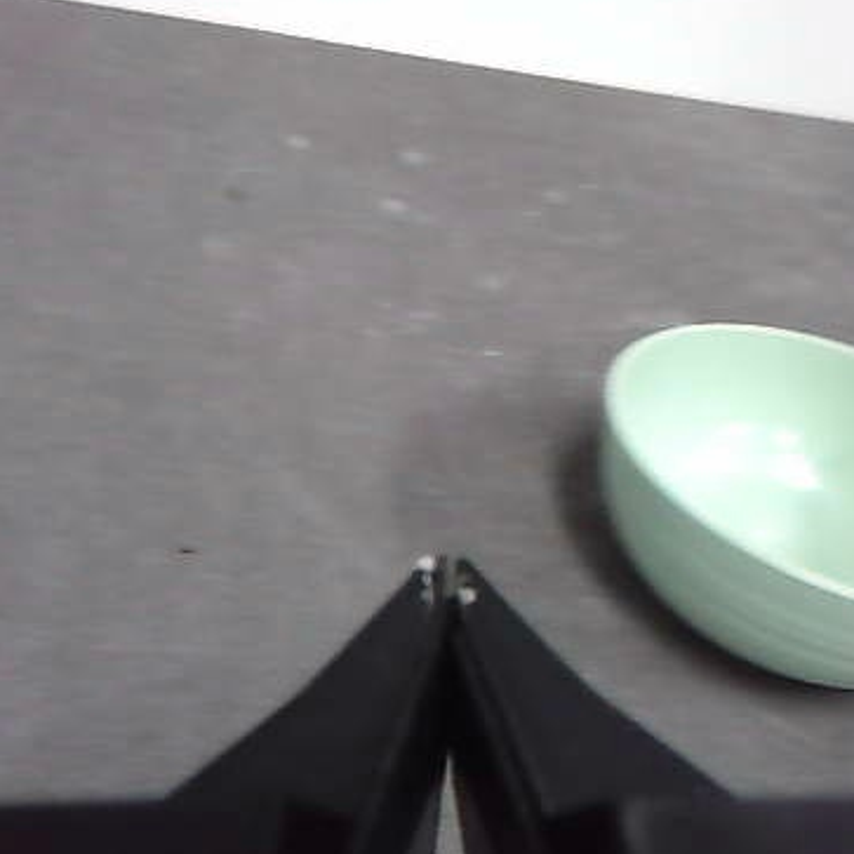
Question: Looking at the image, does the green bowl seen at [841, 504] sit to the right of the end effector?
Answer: yes

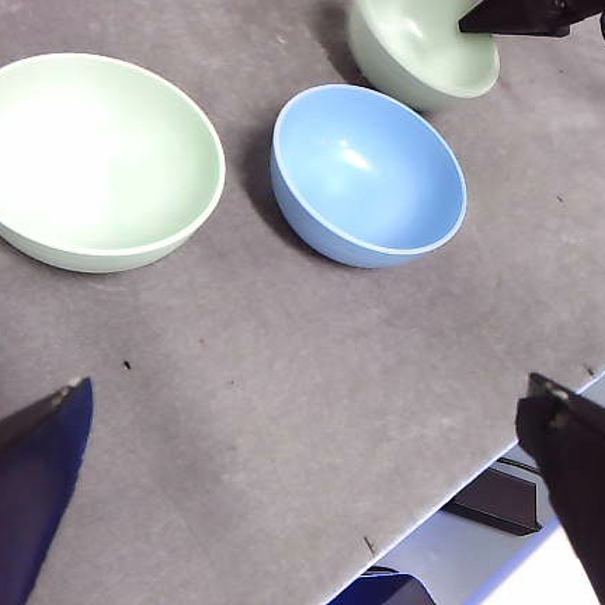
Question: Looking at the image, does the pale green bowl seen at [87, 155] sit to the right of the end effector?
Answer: no

